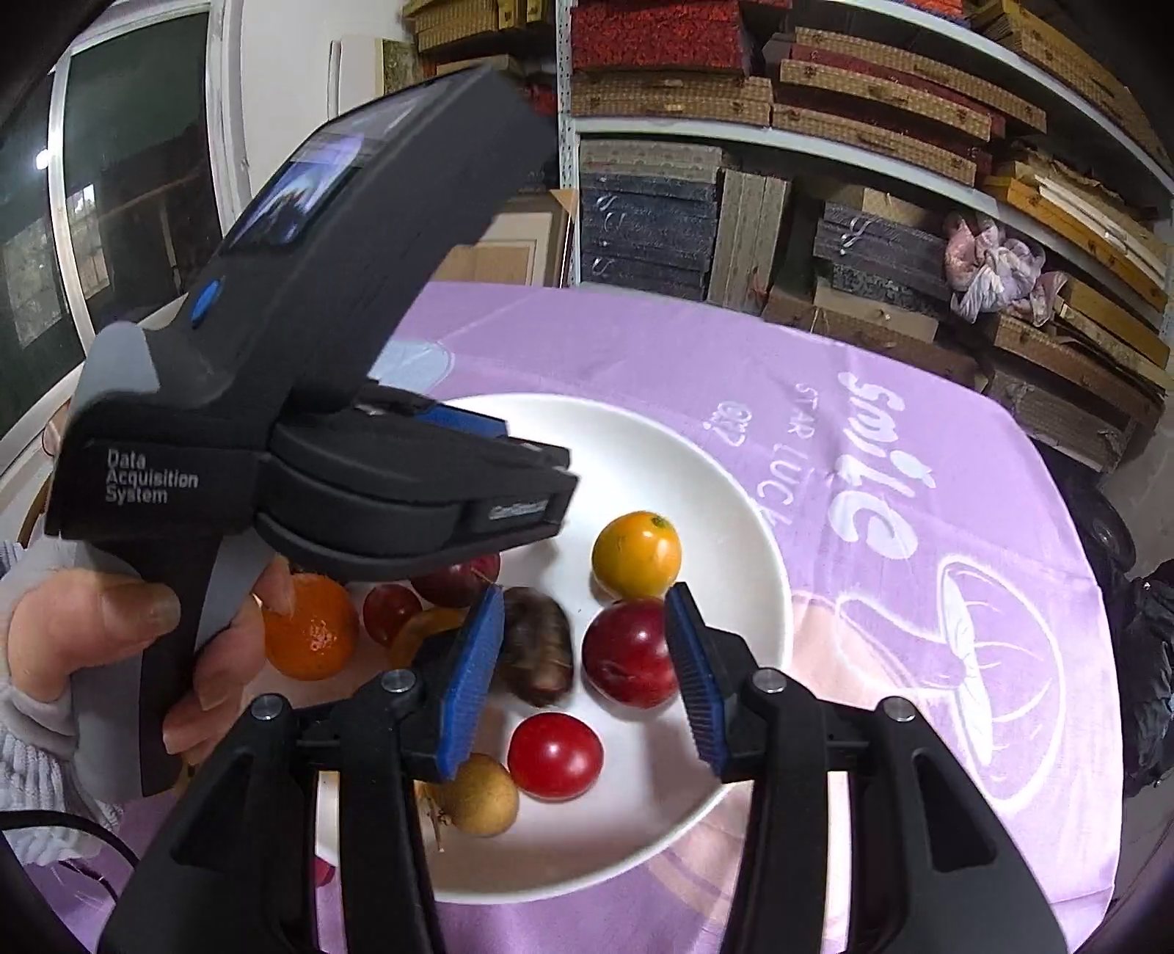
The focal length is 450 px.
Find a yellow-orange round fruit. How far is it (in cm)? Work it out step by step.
Position in the image: (637, 548)
Edge pixels: (592, 554), (681, 554)
Size in the image = 681 - 592 = 89 px
True size ≈ 3.6 cm
Depth = focal length · true size / size in the image = 450 · 3.6 / 89 = 18.2 cm
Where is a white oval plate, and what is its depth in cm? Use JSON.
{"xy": [654, 789], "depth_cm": 12.0}
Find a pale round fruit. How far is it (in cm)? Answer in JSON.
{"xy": [478, 803], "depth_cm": 10.8}
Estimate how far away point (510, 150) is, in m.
0.07
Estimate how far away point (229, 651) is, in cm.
8.3
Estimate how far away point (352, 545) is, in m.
0.06
